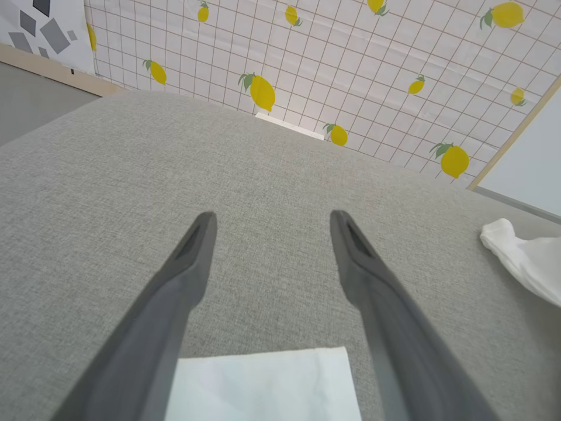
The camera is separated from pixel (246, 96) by 84.8 cm.
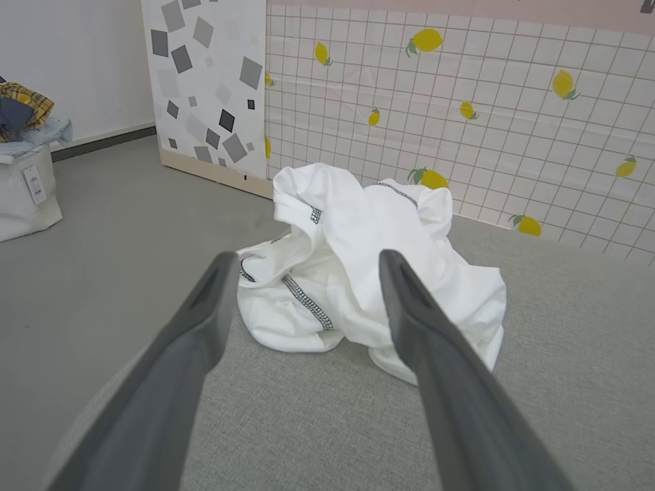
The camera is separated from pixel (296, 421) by 24.1 cm.
